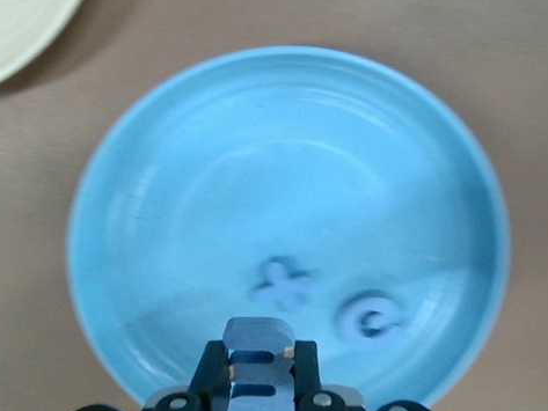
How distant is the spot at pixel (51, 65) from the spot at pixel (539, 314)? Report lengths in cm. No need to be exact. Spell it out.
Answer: Twenty-eight centimetres.
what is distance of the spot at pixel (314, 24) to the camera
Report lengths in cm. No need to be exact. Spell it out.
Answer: Twenty centimetres.
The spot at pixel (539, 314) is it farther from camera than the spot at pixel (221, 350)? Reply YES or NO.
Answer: YES.
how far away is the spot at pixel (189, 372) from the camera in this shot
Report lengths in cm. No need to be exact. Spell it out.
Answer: Twenty-four centimetres.
